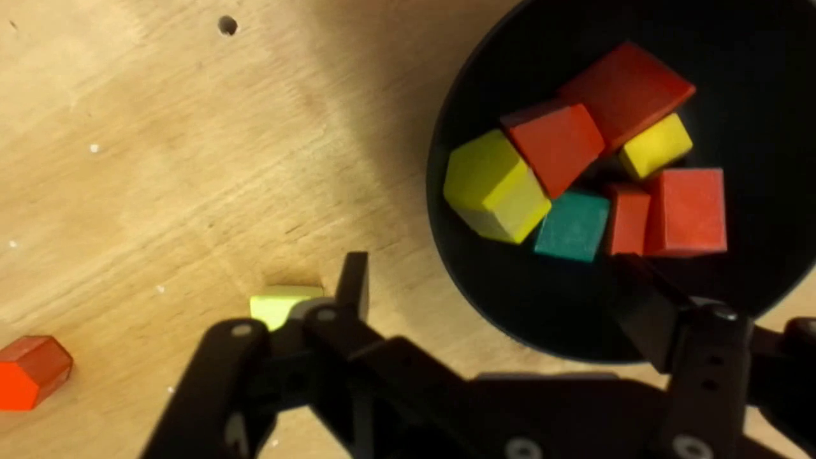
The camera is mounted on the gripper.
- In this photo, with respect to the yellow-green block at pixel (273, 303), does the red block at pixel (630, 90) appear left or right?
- right
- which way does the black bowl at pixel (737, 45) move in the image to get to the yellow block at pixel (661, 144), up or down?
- down
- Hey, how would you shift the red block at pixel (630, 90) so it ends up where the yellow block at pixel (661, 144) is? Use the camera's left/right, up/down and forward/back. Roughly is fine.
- right 21 mm; down 21 mm; forward 13 mm
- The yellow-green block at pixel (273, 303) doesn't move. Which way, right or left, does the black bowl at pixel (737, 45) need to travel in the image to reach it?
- left
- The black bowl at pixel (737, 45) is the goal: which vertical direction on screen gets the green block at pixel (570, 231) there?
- up
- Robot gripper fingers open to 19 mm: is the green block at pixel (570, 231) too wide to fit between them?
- yes
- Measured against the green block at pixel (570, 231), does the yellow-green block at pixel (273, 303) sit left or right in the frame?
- left
